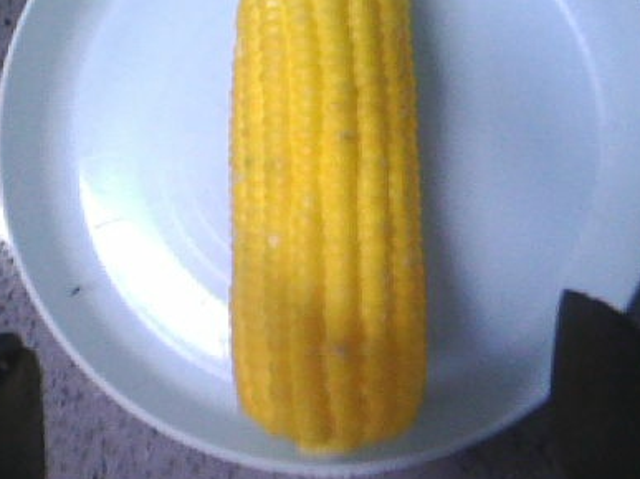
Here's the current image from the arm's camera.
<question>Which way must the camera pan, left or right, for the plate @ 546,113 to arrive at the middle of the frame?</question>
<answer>Right</answer>
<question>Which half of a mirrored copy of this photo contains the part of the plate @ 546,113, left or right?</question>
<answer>Left</answer>
